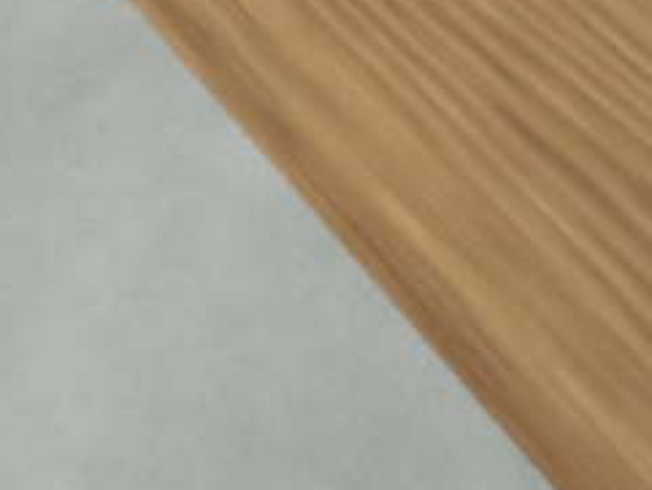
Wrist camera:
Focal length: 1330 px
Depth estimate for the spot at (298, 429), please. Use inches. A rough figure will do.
Close to 6 inches.

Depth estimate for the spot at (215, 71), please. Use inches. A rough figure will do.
Close to 7 inches.

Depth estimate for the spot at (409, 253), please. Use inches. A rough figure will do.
Close to 7 inches.

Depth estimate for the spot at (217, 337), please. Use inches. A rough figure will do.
Close to 7 inches.

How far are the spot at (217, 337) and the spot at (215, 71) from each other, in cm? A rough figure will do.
Just about 4 centimeters.

